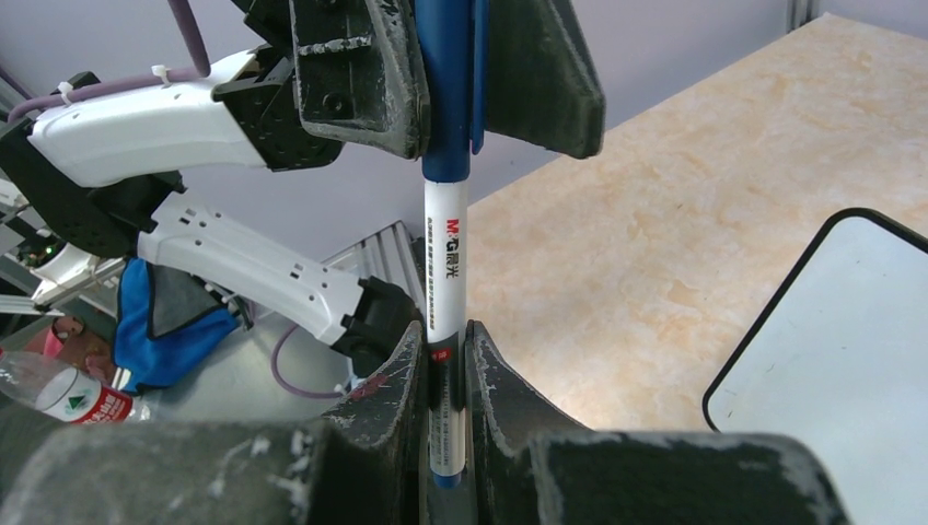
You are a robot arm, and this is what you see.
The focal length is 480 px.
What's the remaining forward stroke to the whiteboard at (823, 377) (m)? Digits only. 0.060
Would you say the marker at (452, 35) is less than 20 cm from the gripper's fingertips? yes
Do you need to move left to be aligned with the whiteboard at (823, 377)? no
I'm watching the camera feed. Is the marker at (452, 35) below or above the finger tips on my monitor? above
